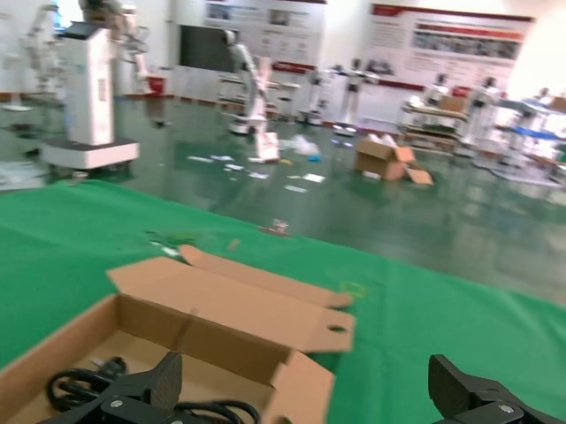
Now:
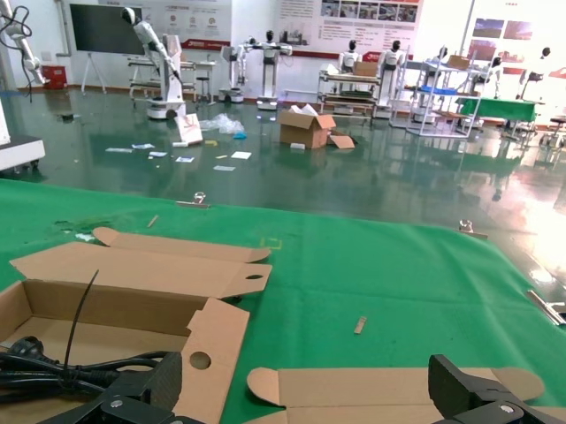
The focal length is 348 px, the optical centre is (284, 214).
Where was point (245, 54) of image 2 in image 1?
[329, 79]
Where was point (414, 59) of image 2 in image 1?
[507, 97]
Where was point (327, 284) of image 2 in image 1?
[413, 349]
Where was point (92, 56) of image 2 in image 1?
[190, 71]
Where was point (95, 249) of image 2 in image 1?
[180, 268]
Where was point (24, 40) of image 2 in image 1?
[139, 55]
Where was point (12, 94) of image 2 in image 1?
[120, 99]
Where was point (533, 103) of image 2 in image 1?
out of view
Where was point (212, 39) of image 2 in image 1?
[300, 63]
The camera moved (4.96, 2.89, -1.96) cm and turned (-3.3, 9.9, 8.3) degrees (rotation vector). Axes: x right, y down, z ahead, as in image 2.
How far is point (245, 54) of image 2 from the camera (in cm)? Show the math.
Same point in image 1: (329, 79)
Lens distortion: small
Without the rotation = (329, 79) rotated by (3.3, -9.9, -8.3) degrees = (247, 55)
Disparity in x = 247 - 245 = 2 px, too small to triangulate
Estimated depth ≈ 543.7 cm
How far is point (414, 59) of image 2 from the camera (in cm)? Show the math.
Same point in image 1: (507, 97)
Lens distortion: small
Without the rotation = (507, 97) rotated by (3.3, -9.9, -8.3) degrees = (415, 60)
Disparity in x = 415 - 414 = 1 px, too small to triangulate
Estimated depth ≈ 511.9 cm
